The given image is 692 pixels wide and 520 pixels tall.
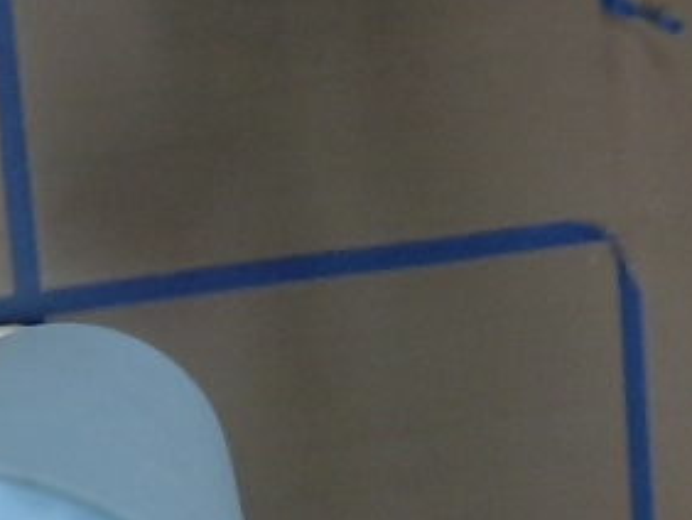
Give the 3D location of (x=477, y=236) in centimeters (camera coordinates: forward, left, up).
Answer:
(46.1, -5.1, 0.9)

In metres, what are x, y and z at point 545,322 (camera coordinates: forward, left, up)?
(0.471, -0.079, -0.025)

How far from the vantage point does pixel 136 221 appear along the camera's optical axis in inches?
16.69

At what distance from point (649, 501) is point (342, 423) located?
134 millimetres

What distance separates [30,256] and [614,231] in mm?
232

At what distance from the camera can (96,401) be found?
16.3 centimetres

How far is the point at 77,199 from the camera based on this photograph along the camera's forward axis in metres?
0.417

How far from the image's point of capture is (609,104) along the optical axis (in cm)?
47.2

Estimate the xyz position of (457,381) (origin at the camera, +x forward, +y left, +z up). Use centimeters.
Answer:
(46.3, -4.3, -4.8)

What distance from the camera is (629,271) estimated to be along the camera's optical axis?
0.480m

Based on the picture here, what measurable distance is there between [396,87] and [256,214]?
7.4 centimetres

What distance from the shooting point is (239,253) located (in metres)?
0.435

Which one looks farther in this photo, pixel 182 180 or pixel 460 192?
pixel 460 192

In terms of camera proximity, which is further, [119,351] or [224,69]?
[224,69]

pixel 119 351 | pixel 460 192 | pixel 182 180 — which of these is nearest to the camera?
pixel 119 351

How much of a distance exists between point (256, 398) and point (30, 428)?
30.0 centimetres

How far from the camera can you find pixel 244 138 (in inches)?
17.04

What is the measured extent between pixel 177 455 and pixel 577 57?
1.118 ft

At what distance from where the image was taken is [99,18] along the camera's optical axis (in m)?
0.415

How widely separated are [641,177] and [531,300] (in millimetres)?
67

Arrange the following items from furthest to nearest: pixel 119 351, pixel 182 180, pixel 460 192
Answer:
pixel 460 192, pixel 182 180, pixel 119 351

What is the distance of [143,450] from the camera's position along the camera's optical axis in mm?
155
